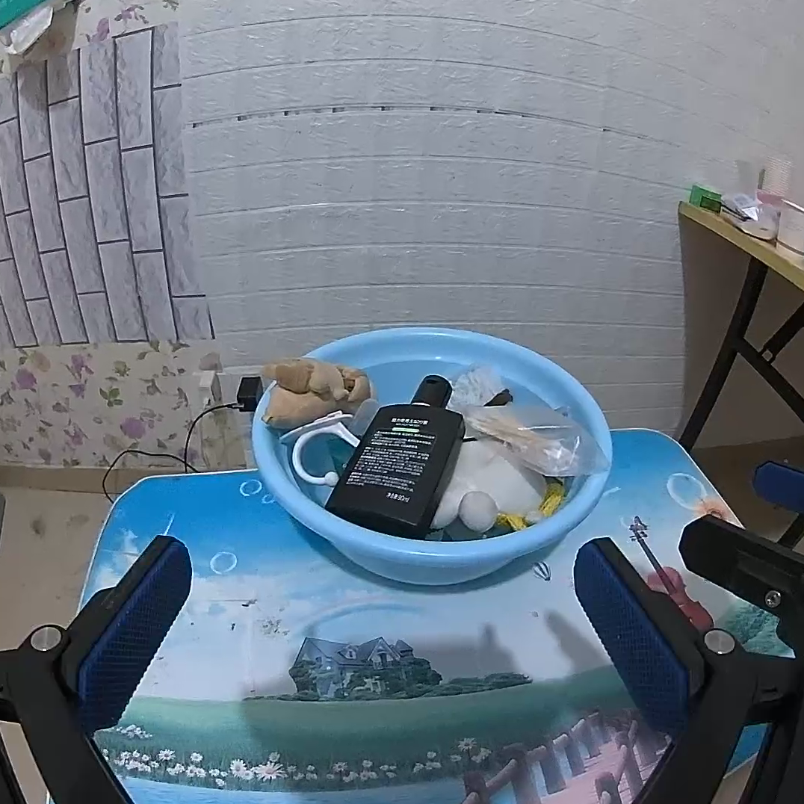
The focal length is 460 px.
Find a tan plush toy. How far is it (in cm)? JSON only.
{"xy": [312, 388], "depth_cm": 30.7}
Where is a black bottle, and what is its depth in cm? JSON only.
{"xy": [391, 486], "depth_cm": 25.1}
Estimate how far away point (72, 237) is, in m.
0.673
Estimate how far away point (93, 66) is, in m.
0.487
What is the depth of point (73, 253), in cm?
69.3
